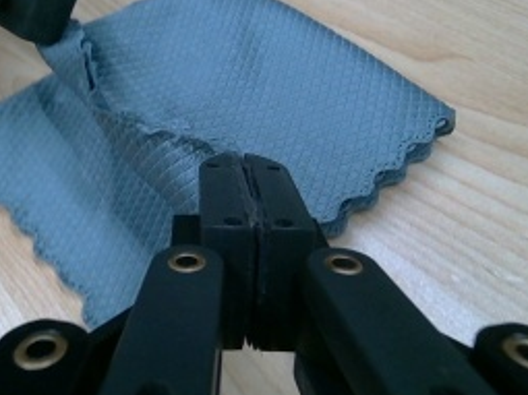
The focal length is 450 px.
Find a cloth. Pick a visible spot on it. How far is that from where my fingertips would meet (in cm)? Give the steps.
Where the fingertips would meet: at (237, 203), depth ≈ 11.2 cm
Cloth: at (203, 75), depth ≈ 15.1 cm
Forward = object depth − fingertip depth = 15.1 − 11.2 = 3.9 cm
Right of the fingertips ≈ -0.8 cm
Down from the fingertips ≈ -4.1 cm
Total distance = √(forward² + right² + down²) = √(3.9² + (-0.8)² + (-4.1)²) = 5.7 cm
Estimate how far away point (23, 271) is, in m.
0.138
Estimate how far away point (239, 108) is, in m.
0.139
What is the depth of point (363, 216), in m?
0.128
